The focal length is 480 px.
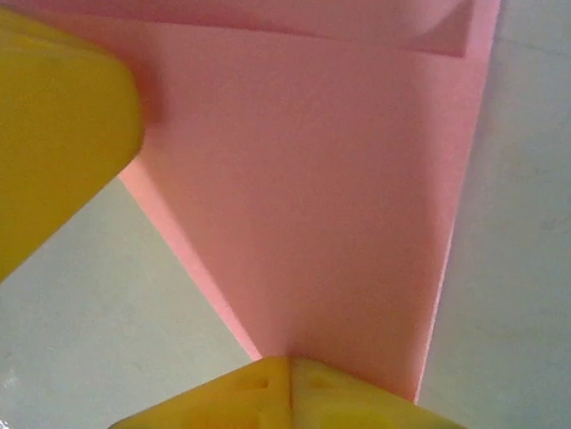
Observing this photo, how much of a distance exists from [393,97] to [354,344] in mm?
42

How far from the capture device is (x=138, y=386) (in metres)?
0.137

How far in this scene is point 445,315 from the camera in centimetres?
7.1

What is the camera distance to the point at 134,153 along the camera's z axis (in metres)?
0.079

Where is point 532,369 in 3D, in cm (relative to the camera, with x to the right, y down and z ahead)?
(3.4, 2.1, 6.6)

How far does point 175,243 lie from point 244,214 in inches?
0.94

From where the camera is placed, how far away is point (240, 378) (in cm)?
8.1

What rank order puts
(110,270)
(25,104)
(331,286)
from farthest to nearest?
(110,270) > (331,286) > (25,104)

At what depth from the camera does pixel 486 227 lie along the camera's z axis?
0.063 meters

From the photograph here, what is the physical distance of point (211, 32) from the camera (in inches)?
3.06

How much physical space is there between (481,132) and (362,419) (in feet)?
0.145

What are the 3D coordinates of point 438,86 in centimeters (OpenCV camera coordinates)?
(1.9, -1.6, 6.0)

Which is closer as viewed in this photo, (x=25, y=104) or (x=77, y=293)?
(x=25, y=104)

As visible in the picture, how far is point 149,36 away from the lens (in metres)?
0.086

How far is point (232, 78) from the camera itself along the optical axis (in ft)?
0.257

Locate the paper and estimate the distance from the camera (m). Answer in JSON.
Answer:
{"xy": [311, 197], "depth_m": 0.077}

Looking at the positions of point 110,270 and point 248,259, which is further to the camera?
point 110,270

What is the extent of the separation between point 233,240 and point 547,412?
0.057 meters
